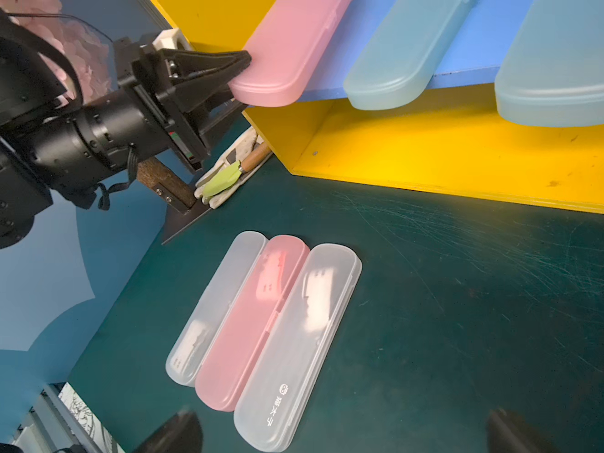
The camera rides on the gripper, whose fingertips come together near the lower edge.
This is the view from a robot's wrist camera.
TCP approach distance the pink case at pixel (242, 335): 0.244 meters
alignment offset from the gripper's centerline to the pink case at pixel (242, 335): left: 0.121 meters, down: 0.169 meters
